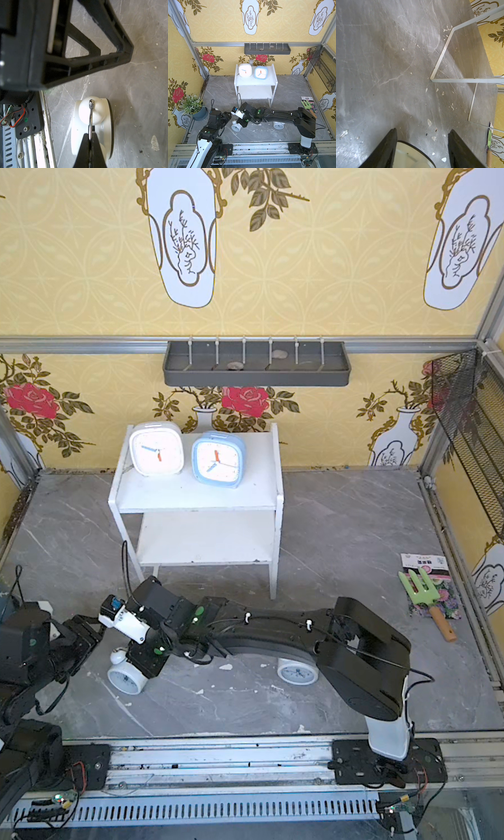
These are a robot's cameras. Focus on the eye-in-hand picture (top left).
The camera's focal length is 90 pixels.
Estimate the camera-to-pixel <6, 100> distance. Approximately 7.9 inches
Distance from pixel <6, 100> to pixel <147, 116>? Approximately 11.0 inches
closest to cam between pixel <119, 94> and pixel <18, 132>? Pixel <119, 94>
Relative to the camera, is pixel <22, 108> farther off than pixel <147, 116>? Yep
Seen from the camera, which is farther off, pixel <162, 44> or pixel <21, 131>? Pixel <21, 131>
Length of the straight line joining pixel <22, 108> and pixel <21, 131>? Approximately 1.9 inches
